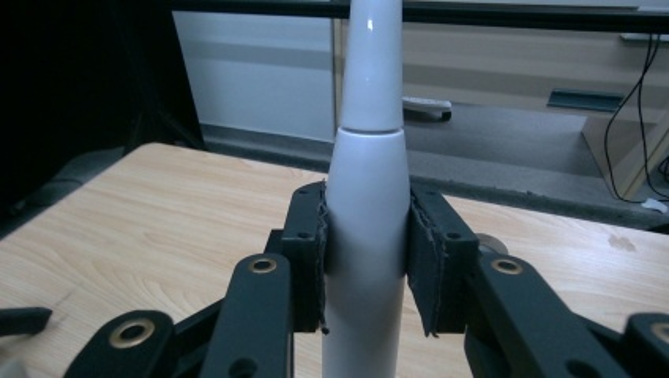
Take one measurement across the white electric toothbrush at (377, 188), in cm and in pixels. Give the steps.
True size ≈ 2.1 cm
Endpoints: (327, 188), (409, 189)
Size in the image = √((409 - 327)² + (189 - 188)²) = 82 px
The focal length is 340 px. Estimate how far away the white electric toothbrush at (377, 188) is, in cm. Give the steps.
Distance from the camera = focal length × true size / size in the image = 340 × 2.1 / 82 = 8.7 cm
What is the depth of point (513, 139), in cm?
159.4
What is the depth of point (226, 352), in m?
0.05
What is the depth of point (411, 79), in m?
1.25
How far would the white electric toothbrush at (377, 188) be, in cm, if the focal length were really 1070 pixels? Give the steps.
Distance from the camera = focal length × true size / size in the image = 1070 × 2.1 / 82 = 27.4 cm
